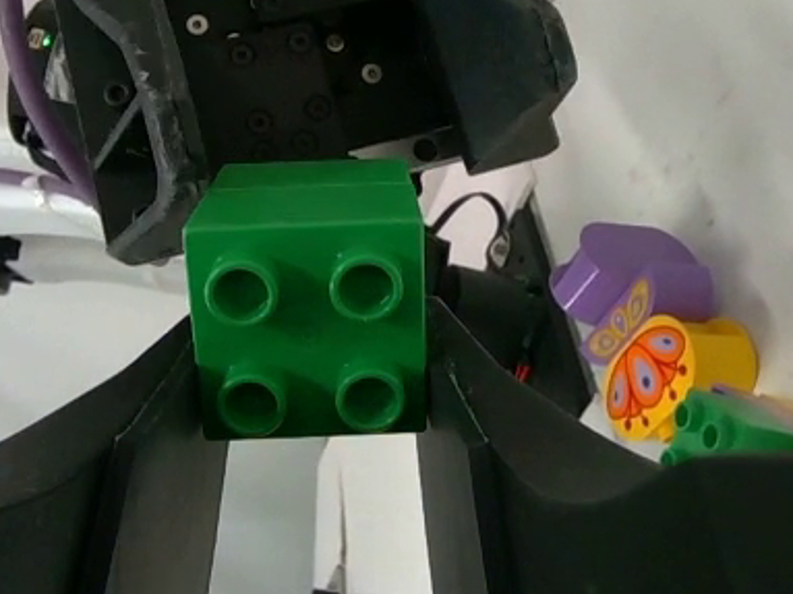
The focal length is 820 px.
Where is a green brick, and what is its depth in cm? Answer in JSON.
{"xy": [311, 301], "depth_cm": 11.0}
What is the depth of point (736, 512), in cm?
3.2
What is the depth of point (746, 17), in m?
0.393
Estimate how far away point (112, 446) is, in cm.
8.2
